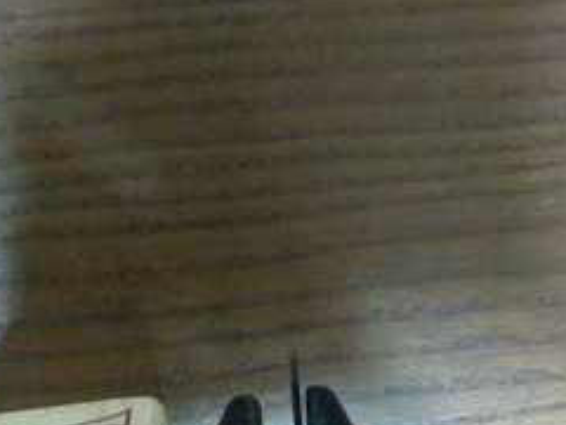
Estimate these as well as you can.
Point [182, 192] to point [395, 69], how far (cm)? 3.3
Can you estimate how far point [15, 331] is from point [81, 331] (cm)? 0.9
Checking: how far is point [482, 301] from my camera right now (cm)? 11.0
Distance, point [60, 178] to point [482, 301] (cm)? 6.1
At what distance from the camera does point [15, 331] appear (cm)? 10.3
